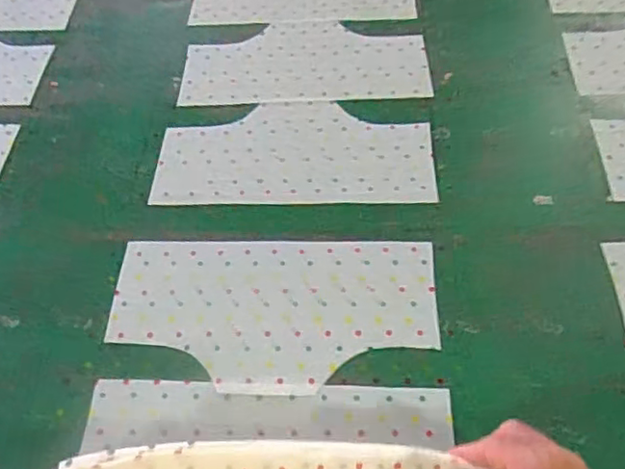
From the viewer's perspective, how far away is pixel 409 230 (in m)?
0.666

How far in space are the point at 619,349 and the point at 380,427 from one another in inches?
9.19

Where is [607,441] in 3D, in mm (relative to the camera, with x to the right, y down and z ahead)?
(250, 175, 530)

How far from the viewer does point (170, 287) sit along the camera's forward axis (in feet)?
2.094

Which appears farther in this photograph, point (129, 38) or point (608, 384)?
point (129, 38)

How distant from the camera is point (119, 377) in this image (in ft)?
1.915

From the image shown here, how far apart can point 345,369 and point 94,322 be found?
0.256m

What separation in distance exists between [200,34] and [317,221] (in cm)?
39.0

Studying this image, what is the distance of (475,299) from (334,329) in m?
0.142

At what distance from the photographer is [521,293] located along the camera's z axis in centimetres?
61.5

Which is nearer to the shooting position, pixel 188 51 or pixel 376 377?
pixel 376 377

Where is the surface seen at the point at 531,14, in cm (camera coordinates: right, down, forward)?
(30.8, -31.0, 87.3)

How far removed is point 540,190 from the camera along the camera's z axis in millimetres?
689

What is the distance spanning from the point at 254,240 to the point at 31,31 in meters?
0.542

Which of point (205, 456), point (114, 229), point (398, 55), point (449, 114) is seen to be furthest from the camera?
point (398, 55)

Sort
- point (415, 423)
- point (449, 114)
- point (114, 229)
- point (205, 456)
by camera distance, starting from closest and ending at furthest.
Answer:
1. point (205, 456)
2. point (415, 423)
3. point (114, 229)
4. point (449, 114)

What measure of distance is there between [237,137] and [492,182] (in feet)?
1.013

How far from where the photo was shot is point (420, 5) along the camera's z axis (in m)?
0.901

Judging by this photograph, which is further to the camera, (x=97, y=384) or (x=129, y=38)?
(x=129, y=38)

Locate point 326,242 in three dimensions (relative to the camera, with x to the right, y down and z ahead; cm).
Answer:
(1.5, 0.8, 65.9)

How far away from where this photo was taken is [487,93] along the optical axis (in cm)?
78.3

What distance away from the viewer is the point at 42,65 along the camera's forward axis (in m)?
0.873

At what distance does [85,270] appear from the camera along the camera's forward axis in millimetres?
654
